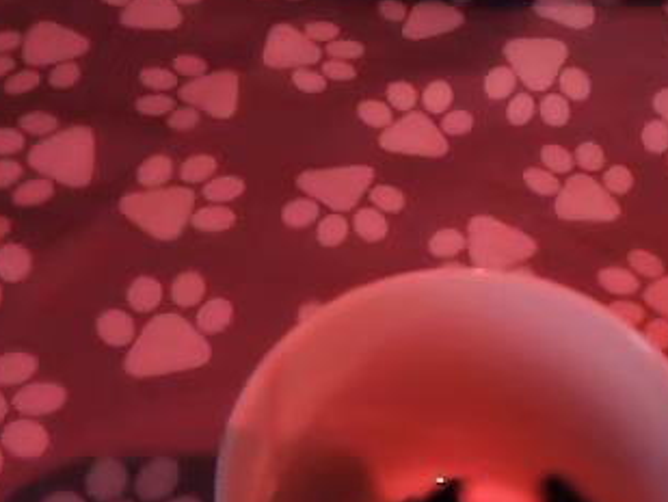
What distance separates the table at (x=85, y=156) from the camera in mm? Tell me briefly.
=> Looks like 294 mm.
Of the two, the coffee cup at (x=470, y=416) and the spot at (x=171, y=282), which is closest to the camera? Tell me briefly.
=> Looks like the coffee cup at (x=470, y=416).
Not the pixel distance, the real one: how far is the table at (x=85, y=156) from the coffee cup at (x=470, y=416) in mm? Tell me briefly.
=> Estimated: 148 mm.
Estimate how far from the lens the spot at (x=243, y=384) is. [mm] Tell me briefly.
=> Approximately 250 mm.
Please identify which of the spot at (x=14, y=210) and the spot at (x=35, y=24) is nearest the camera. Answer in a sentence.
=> It looks like the spot at (x=14, y=210) is nearer.
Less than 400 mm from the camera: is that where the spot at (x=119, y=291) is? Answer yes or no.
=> yes
